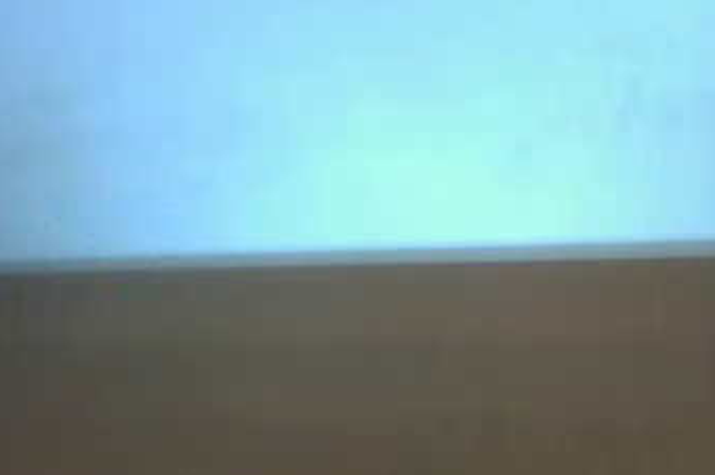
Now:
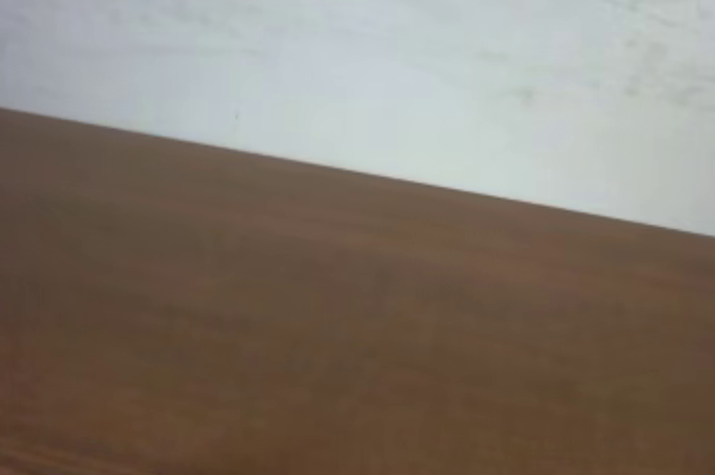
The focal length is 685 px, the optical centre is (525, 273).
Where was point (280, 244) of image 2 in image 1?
[328, 337]
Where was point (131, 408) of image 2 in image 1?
out of view
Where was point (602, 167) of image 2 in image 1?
[608, 200]
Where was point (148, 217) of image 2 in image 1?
[208, 335]
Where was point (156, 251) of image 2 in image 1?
[221, 366]
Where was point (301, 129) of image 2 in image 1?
[327, 221]
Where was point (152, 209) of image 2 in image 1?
[210, 326]
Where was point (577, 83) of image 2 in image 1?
[568, 129]
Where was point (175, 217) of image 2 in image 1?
[232, 330]
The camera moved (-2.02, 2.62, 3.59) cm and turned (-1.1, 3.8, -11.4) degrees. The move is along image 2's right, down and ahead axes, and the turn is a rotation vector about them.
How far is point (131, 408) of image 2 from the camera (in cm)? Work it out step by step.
Match in image 1: out of view, so can't triangulate
Depth by eye: about 34.2 cm
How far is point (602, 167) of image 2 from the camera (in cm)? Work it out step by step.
Match in image 1: (608, 200)
Lens distortion: small
Corrected for the turn = (608, 200) rotated by (1.1, -3.8, 11.4) degrees = (577, 201)
Parallax in y = 201 - 167 = 34 px
Pixels from centre = 201 - 273 = -72 px
Depth = (focal length * move down - pixels from centre * move ahead) / parallax = (685 * 2.62 - (-72) * 3.59) / 34 = (1794.7 - (-258.48)) / 34 = 2053.18 / 34 = 60.4 cm
